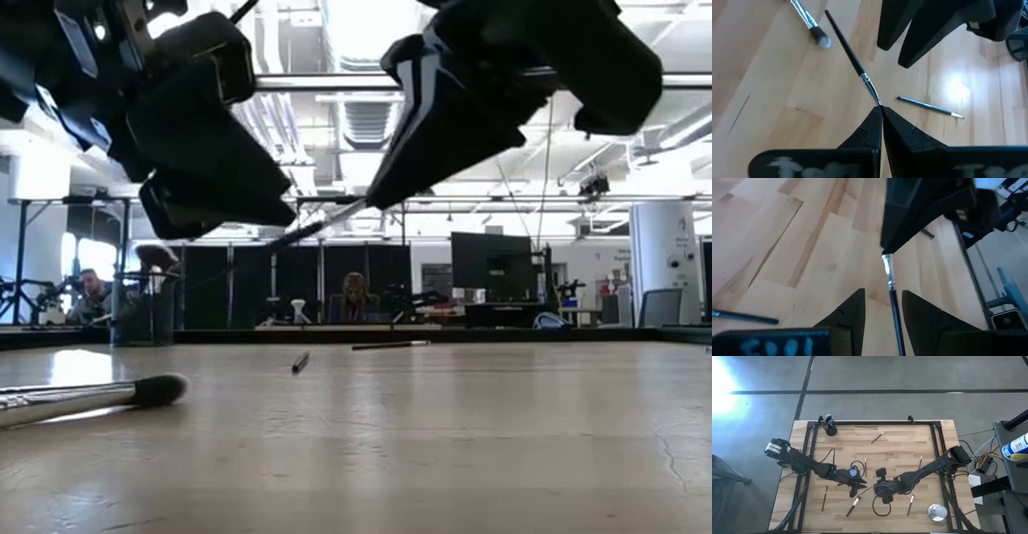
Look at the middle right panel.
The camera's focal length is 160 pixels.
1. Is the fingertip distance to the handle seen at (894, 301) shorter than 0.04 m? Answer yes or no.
Yes.
